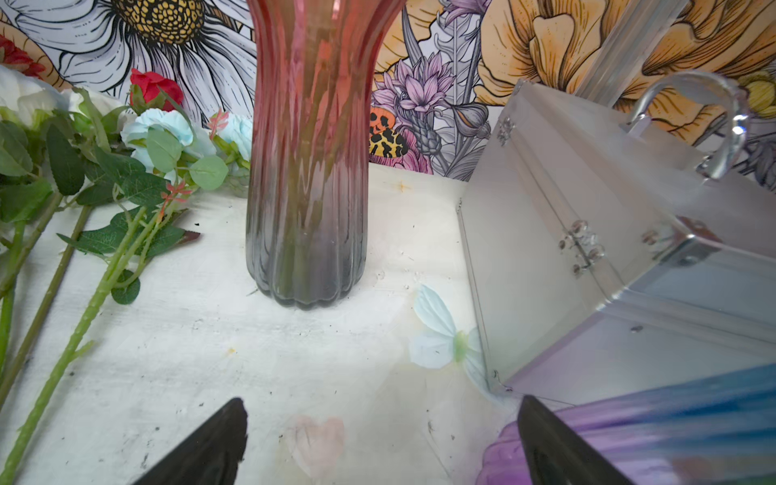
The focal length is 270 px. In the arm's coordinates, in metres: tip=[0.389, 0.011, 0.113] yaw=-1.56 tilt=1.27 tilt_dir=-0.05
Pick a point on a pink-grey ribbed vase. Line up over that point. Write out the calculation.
Pink-grey ribbed vase: at (307, 188)
Going straight down, the gripper lands at: (346, 472)
Gap right in the picture ≈ -0.048 m
Gap up in the picture ≈ 0.110 m
Picture right, in the arm's axes = (cos(yaw), sin(yaw)) = (cos(-1.56), sin(-1.56)) = (0.011, -1.000)
Picture up, in the arm's axes = (-sin(yaw), cos(yaw)) = (1.000, 0.011)
Move = gap right × picture right + gap up × picture up = -0.048 × (0.011, -1.000) + 0.110 × (1.000, 0.011) = (0.109, 0.049) m
Target = tip + move = (0.389, 0.011) + (0.109, 0.049) = (0.498, 0.060) m
Length of the move = √(0.109² + 0.049²) = 0.120 m
Already lined up (within 0.02 m)? 0.120 ≥ 0.02, so no
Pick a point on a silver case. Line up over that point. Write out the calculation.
Silver case: at (566, 251)
Going straight down, the gripper lands at: (346, 472)
Gap right in the picture ≈ 0.117 m
Gap up in the picture ≈ 0.093 m
Picture right, in the arm's axes = (cos(yaw), sin(yaw)) = (cos(-1.56), sin(-1.56)) = (0.011, -1.000)
Picture up, in the arm's axes = (-sin(yaw), cos(yaw)) = (1.000, 0.011)
Move = gap right × picture right + gap up × picture up = 0.117 × (0.011, -1.000) + 0.093 × (1.000, 0.011) = (0.094, -0.116) m
Target = tip + move = (0.389, 0.011) + (0.094, -0.116) = (0.483, -0.105) m
Length of the move = √(0.094² + (-0.116)²) = 0.149 m
Already lined up (within 0.02 m)? 0.149 ≥ 0.02, so no
